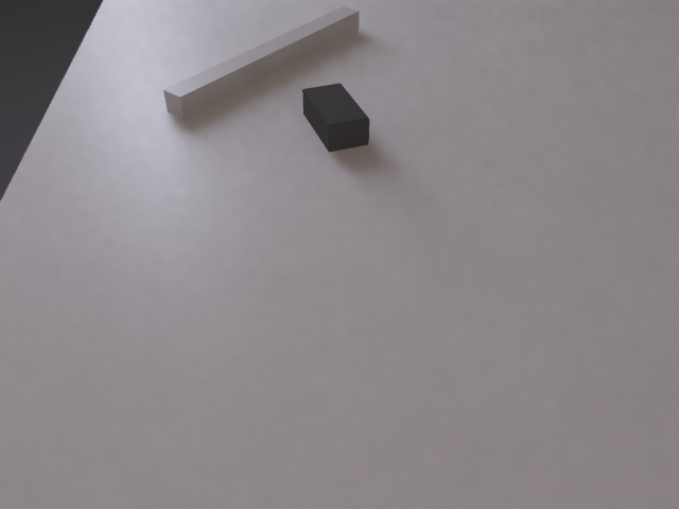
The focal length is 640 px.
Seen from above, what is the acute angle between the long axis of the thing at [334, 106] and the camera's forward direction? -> 21 degrees
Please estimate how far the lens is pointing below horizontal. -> 41 degrees
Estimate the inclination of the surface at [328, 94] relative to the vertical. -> 90 degrees
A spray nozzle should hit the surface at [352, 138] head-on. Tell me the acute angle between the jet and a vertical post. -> 90 degrees
